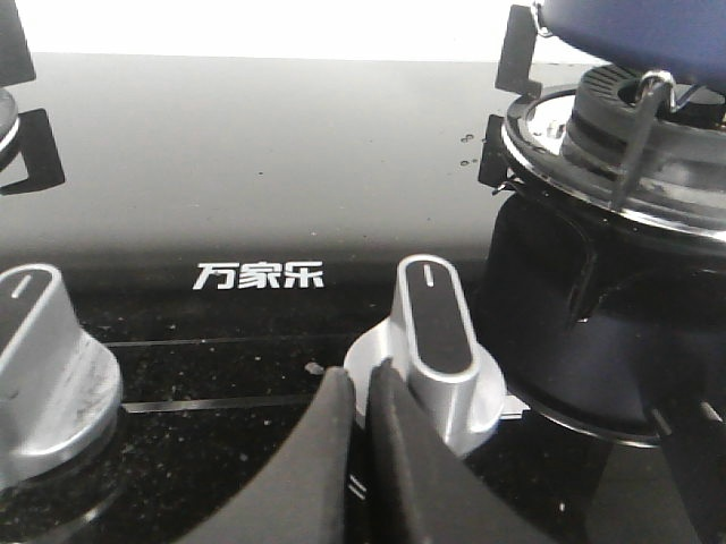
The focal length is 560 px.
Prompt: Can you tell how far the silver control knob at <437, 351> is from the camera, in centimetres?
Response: 12.3 cm

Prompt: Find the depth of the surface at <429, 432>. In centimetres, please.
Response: 8.9 cm

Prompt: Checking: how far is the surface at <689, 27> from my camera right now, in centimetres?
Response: 21.3 cm

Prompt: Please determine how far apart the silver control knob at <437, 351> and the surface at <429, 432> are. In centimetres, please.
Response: 3.4 cm

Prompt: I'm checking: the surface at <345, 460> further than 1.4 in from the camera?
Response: yes

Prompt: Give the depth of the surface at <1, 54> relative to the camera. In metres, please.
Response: 0.315 m

